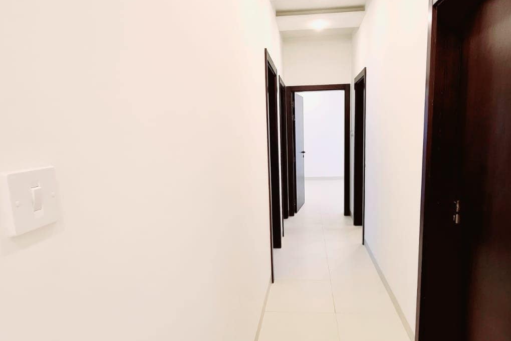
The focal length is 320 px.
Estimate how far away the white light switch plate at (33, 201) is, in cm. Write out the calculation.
Edges: (28, 169), (28, 233)
True span ~ 9.0 cm
Span in the image = 233 - 169 = 64 px
Depth = focal length * true span / span in the image = 320 * 9.0 / 64 = 45.0 cm
